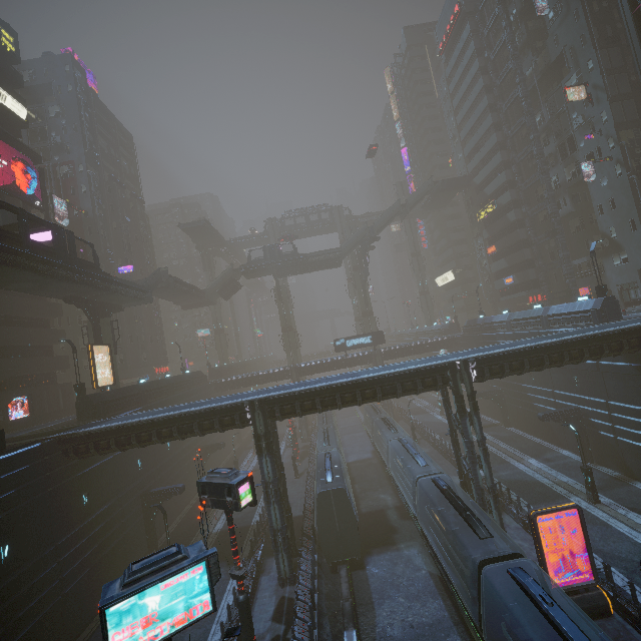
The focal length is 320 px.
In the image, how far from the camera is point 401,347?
50.7 metres

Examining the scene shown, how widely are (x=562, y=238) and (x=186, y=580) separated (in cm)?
4997

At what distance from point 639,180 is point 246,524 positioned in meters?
51.4

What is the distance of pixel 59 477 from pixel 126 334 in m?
32.3

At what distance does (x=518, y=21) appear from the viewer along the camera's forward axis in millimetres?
43219

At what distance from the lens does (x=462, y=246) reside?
2844 inches

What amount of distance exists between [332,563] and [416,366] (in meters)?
15.6

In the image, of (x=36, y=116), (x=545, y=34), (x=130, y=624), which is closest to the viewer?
(x=130, y=624)

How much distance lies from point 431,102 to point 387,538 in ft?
285

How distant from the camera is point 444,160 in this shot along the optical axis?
73.8 metres

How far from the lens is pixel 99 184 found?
4700cm

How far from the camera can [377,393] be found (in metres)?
20.8

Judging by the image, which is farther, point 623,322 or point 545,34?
point 545,34

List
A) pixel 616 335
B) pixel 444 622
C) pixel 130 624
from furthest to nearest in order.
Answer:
1. pixel 616 335
2. pixel 444 622
3. pixel 130 624

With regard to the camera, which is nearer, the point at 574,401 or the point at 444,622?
the point at 444,622

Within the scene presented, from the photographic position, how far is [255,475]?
40281 mm

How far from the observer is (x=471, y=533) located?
17.0 metres

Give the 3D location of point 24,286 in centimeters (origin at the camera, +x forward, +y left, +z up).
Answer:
(2473, 2284, 259)

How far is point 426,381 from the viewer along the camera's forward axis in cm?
2086

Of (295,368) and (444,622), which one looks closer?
(444,622)

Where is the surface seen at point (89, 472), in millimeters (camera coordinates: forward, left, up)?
(22438, 16162, -10623)

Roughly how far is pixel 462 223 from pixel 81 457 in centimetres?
7681

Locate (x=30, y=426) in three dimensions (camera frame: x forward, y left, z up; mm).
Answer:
(29922, 27070, -9865)
